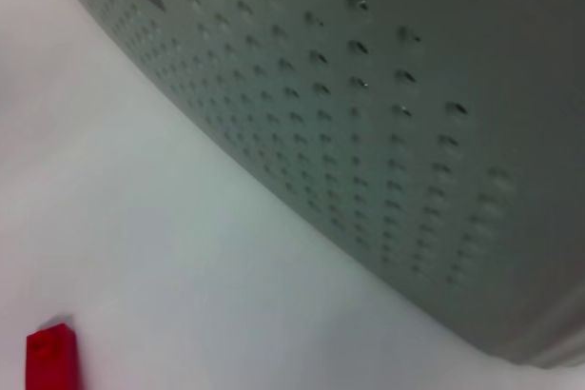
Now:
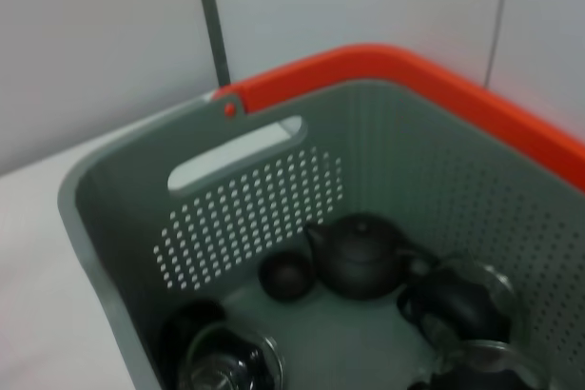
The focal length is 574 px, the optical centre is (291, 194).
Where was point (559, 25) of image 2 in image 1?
out of view
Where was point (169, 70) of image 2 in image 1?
out of view
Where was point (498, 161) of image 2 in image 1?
out of view
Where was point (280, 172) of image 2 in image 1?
out of view
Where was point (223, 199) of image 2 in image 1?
out of view
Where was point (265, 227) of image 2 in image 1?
out of view
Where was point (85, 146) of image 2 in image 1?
out of view
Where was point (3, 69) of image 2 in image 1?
out of view
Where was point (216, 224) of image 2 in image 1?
out of view
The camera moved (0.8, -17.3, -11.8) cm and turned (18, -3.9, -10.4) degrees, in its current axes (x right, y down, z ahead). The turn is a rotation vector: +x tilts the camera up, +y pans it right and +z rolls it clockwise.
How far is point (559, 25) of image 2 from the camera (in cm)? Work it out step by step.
Match in image 1: out of view, so can't triangulate
Depth ≈ 31.0 cm
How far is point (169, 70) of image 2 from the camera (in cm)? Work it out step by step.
Match in image 1: out of view, so can't triangulate
Depth ≈ 69.0 cm
